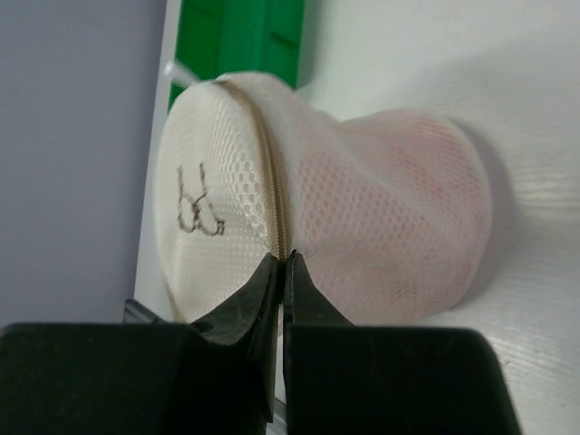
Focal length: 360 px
**Let me know the depth of the point at [339, 75]. Measure in m.**
0.351 m or so.

**nearer the camera? the point at [79, 84] or the point at [177, 52]**
The point at [177, 52], I think.

**Find the distance between the point at [46, 39] and the camera. Measure in m.**
The depth is 0.699 m.

**Answer this for the image: the point at [278, 295] closer to the camera than the point at [164, 228]?**
Yes

**What is the distance between the camera and the point at [427, 18]? Measure in m.**
About 0.282 m from the camera.

